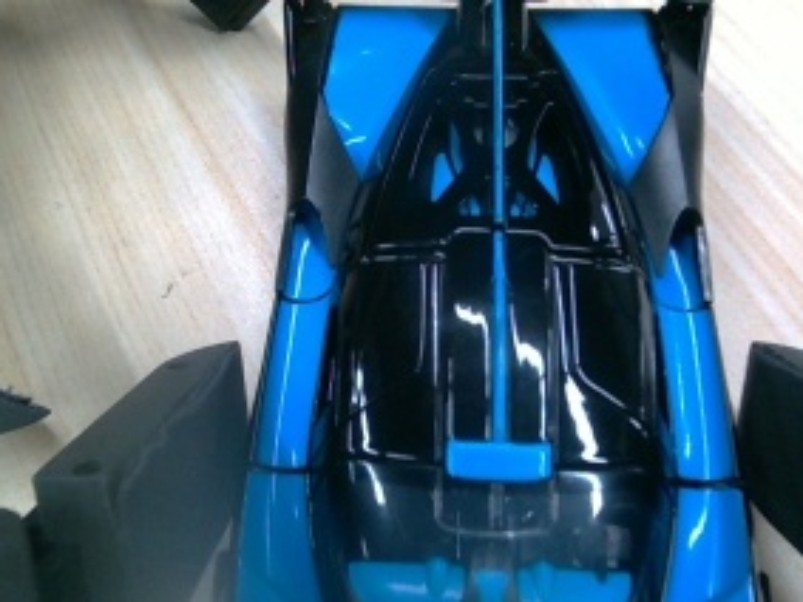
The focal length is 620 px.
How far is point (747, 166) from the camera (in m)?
0.123
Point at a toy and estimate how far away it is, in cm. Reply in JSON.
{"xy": [469, 589], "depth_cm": 6.6}
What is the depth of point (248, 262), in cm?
11.7
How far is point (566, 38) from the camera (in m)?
0.089
